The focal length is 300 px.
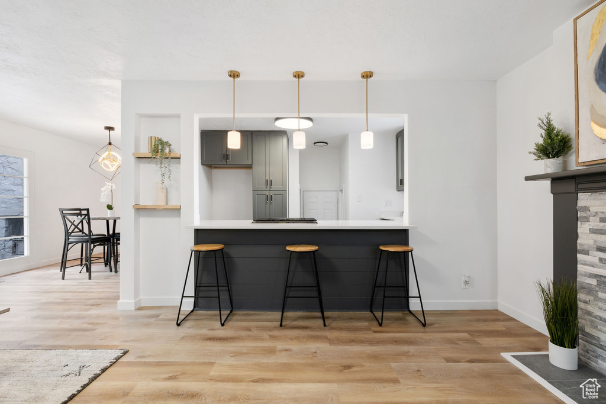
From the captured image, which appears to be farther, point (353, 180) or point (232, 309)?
point (353, 180)

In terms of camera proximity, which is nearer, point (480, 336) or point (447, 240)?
point (480, 336)

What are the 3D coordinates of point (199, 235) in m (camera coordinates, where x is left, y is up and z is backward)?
(1.11, -0.36, -3.20)

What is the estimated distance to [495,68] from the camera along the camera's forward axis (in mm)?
2881

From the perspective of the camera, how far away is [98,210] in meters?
6.84

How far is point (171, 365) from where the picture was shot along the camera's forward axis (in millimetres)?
2090

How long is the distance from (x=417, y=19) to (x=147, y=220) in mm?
3145

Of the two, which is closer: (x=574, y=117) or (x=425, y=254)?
(x=574, y=117)

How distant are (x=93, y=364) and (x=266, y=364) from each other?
3.94 ft

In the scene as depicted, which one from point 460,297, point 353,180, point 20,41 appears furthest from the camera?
point 353,180

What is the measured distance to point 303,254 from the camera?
10.3 feet

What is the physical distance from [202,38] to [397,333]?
2.95 metres

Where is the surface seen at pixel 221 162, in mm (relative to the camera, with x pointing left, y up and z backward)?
(1427, 680, -5191)

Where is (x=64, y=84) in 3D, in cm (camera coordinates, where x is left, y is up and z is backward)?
(261, 129, -327)

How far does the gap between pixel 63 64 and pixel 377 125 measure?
406 centimetres

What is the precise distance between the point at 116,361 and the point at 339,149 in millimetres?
5423

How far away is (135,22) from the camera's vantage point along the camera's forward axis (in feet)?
7.13

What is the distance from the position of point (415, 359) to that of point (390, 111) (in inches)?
91.8

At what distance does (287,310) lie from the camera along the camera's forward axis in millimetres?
3125

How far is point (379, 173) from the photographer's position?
17.9 ft

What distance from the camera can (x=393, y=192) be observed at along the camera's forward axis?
216 inches

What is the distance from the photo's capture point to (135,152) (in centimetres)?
320

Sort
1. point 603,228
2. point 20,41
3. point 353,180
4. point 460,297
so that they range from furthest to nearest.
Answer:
point 353,180
point 460,297
point 20,41
point 603,228
